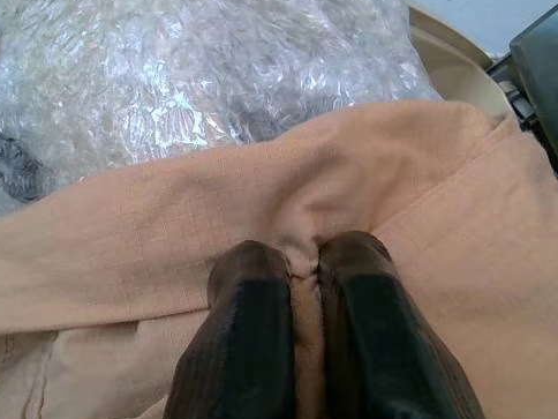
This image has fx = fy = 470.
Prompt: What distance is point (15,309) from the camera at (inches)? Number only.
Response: 3.9

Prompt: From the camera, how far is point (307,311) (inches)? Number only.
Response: 3.6

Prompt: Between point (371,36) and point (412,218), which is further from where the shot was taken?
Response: point (371,36)

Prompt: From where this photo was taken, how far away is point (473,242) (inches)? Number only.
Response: 4.1

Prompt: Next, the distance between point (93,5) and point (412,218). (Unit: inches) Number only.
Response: 4.3

